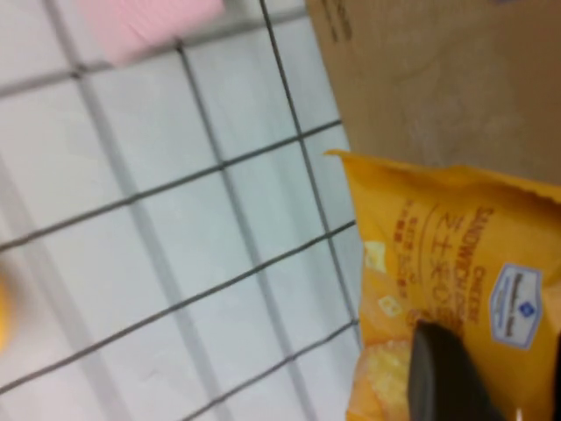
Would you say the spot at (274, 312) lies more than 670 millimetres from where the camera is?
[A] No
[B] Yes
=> A
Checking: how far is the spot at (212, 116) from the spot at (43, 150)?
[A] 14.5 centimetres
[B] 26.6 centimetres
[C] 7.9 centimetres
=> C
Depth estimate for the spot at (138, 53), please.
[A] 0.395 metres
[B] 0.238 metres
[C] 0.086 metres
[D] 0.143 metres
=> B
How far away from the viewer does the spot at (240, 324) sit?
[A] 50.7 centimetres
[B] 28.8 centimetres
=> B
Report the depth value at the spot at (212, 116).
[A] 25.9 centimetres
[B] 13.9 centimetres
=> A
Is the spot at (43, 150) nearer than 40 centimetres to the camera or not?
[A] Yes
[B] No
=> A
